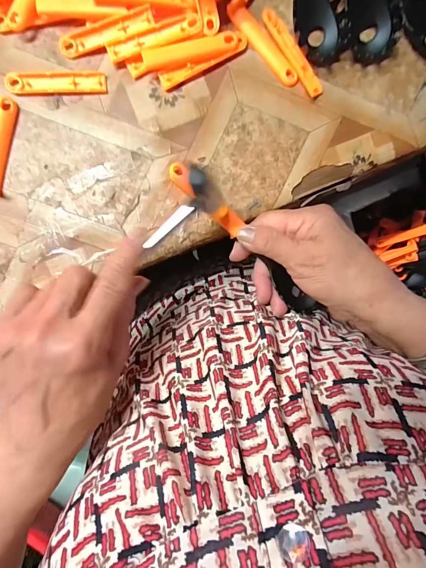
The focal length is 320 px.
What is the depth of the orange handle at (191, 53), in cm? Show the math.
Edge pixels: (143, 63), (239, 40)
True size: about 7.8 cm
Apparent size = sqrt((239 - 143)^2 + (63 - 40)^2) = 99 px
Depth = focal length * true size / apparent size = 320 * 7.8 / 99 = 25.2 cm
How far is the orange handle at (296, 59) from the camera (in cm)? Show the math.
Edge pixels: (264, 9), (319, 96)
True size: about 8.3 cm
Apparent size = sqrt((319 - 264)^2 + (96 - 9)^2) = 103 px
Depth = focal length * true size / apparent size = 320 * 8.3 / 103 = 25.8 cm
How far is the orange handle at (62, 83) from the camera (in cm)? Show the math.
Edge pixels: (4, 84), (107, 82)
True size: about 8.1 cm
Apparent size = sqrt((107 - 4)^2 + (84 - 82)^2) = 103 px
Depth = focal length * true size / apparent size = 320 * 8.1 / 103 = 25.2 cm
